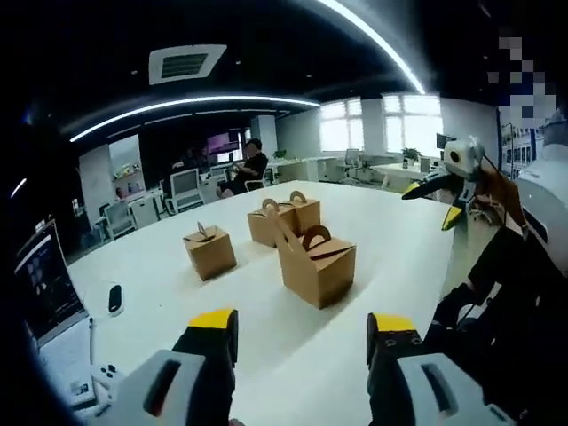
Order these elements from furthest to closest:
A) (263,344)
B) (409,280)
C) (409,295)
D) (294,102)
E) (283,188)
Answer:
(294,102) → (283,188) → (409,280) → (409,295) → (263,344)

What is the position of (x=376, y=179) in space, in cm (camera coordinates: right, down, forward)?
(198.1, -118.8, 431.2)

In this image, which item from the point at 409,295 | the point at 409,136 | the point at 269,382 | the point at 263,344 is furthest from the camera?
the point at 409,136

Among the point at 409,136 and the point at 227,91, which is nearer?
the point at 227,91

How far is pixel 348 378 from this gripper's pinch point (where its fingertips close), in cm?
15.5

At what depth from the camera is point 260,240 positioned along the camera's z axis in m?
0.523

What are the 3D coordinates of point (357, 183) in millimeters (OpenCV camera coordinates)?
(1504, -1108, 4493)

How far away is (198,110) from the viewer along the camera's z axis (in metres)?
3.727

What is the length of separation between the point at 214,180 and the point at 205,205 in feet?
7.445

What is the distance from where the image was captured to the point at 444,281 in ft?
0.936

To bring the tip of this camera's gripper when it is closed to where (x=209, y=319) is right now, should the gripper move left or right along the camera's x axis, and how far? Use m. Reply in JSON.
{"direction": "left", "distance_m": 0.047}

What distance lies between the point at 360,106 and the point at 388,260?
16.935 ft

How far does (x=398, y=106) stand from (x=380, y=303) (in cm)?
501.4

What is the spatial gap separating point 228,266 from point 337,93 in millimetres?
5315

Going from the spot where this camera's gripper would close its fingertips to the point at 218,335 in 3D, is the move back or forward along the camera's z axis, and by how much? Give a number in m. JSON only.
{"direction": "back", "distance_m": 0.050}

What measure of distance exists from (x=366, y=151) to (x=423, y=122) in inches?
71.12

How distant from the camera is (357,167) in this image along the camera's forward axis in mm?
4428

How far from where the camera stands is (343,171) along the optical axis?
15.210 feet

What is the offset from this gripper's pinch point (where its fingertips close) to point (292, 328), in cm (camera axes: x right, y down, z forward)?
(-0.5, 10.4, 13.1)

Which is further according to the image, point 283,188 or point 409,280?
point 283,188

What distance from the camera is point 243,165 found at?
2.591m

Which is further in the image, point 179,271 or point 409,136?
point 409,136

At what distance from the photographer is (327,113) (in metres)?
4.796

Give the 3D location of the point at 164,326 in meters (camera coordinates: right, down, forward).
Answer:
(-0.244, 0.182, 0.243)

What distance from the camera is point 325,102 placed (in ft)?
15.275

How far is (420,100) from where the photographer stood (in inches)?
117.10

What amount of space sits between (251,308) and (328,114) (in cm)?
573.8
